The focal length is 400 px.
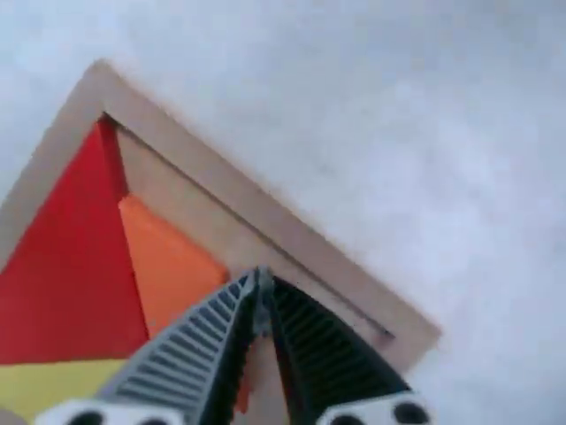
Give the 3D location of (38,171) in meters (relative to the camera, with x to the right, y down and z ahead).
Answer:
(-0.062, -0.011, 0.102)

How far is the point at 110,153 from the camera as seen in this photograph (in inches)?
4.00

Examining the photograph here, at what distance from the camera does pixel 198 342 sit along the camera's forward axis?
0.094 m

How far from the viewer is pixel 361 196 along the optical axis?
0.354 feet

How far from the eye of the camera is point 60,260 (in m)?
0.108

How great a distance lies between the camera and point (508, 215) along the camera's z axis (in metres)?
0.108

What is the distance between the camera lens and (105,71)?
97 millimetres

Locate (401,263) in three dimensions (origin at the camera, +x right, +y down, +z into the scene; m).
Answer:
(0.033, 0.014, 0.113)

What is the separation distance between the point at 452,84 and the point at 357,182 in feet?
0.108

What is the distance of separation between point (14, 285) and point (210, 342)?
6.0 centimetres

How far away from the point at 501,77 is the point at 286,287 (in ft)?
0.249

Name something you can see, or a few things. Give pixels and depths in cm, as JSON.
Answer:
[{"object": "red triangle", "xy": [66, 257], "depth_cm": 10.7}]

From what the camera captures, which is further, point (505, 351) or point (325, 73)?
point (505, 351)

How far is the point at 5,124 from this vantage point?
0.107 metres

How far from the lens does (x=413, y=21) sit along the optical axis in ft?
0.312

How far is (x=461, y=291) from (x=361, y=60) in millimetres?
70

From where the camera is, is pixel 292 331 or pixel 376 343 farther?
pixel 376 343
